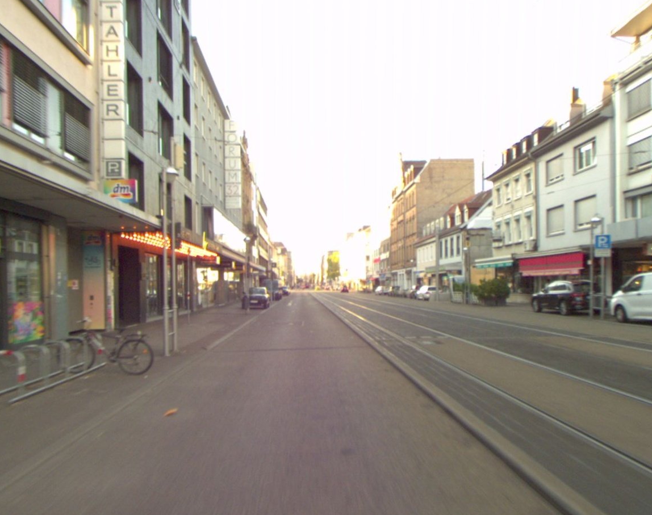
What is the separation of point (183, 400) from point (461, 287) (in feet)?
128

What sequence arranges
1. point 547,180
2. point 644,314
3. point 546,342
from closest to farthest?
point 546,342, point 644,314, point 547,180

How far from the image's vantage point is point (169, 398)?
7.70m

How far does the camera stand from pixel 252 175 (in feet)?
216

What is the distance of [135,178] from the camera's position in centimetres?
2060

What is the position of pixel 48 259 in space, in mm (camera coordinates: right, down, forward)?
(-7087, 70, 12768)

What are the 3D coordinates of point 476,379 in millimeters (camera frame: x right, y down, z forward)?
(2423, 2010, 8496)

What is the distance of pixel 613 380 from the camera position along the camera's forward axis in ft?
27.0

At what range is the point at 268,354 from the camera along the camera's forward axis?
1253 cm

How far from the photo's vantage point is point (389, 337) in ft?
50.3

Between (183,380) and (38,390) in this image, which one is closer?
(38,390)

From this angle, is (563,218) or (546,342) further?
(563,218)

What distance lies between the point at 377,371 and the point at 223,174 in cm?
3555

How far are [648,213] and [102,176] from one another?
2522cm

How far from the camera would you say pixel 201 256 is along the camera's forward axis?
30751 millimetres

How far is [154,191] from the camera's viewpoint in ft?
72.2

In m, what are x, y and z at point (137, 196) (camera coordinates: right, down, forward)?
(-6.22, -1.96, 16.76)

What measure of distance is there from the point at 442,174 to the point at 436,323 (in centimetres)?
5968

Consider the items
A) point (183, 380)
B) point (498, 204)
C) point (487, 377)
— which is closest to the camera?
point (487, 377)

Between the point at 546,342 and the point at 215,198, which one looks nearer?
the point at 546,342

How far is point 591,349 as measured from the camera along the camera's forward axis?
39.5ft

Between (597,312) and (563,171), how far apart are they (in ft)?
39.4

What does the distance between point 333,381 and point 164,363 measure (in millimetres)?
4397
